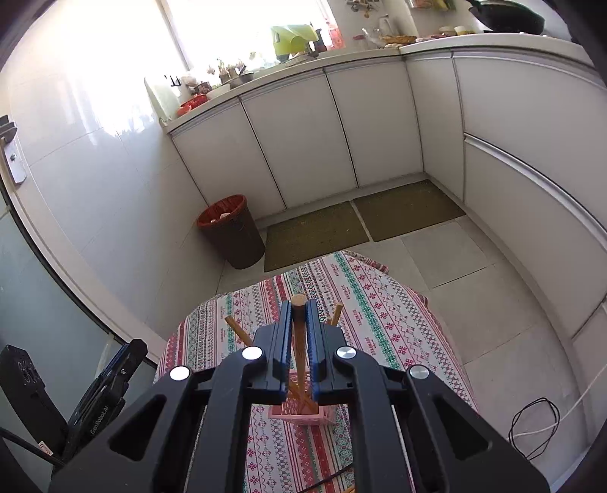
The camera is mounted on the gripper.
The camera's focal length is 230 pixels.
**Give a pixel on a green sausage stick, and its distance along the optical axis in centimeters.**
I can't answer that: there isn't a green sausage stick in the photo.

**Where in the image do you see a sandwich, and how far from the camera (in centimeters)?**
I'd need a view that shows the sandwich, and this one doesn't.

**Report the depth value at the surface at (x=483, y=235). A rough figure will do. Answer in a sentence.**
The depth is 76 cm.

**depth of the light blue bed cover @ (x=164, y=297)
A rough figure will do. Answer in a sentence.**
I don't see a light blue bed cover.

